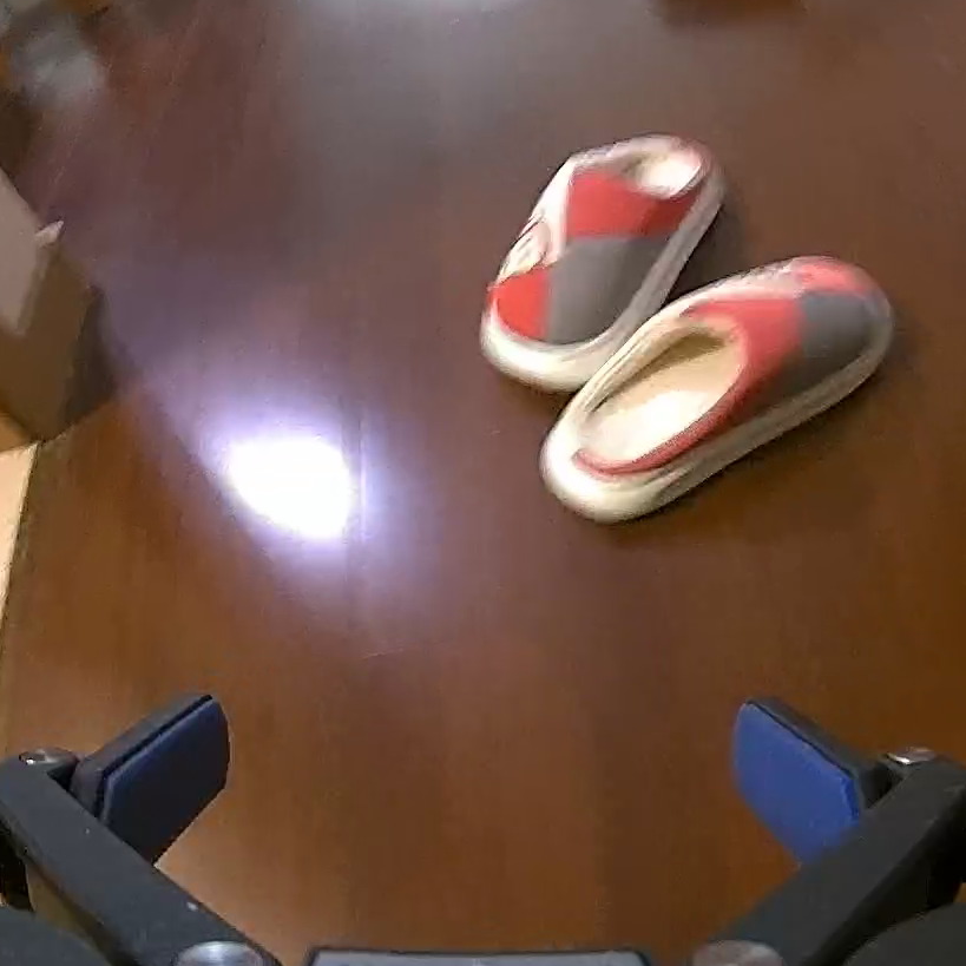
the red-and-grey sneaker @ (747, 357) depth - 20 inches.
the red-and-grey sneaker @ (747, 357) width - 4 inches.
